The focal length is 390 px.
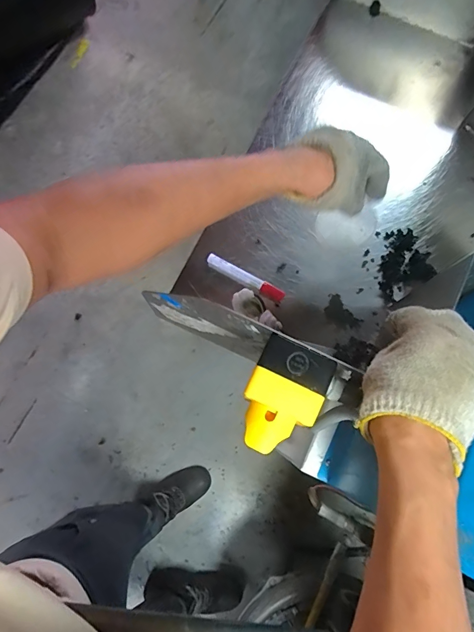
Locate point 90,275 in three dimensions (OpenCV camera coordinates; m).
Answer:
(-0.132, -0.036, 0.353)

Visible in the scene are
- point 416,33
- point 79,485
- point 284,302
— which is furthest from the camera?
point 79,485

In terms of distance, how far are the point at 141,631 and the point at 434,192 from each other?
2.416 ft

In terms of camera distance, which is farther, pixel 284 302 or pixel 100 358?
pixel 100 358

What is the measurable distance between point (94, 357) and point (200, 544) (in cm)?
78.0

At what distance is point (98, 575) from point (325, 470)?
1.444 ft

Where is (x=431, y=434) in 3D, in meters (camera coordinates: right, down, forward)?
(0.148, 0.090, 0.287)

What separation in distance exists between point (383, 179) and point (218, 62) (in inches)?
68.66

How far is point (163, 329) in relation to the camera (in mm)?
1524

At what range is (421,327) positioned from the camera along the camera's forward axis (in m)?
0.317

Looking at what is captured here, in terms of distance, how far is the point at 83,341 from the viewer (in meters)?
1.511

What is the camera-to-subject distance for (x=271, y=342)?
371 mm

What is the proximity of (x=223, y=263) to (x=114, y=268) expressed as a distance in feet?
0.855

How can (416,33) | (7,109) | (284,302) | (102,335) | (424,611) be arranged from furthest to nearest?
(7,109) > (102,335) > (416,33) > (284,302) > (424,611)

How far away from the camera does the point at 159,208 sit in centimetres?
35.1

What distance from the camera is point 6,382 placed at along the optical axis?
56.58 inches

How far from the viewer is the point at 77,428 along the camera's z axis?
55.83 inches

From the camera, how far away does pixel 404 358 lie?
306 mm

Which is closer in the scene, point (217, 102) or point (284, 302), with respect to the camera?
point (284, 302)

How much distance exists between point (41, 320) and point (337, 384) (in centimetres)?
141.1

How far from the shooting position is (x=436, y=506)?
259mm

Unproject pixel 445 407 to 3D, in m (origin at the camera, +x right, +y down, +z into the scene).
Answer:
(0.157, 0.069, 0.284)

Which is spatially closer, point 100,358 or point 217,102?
point 100,358
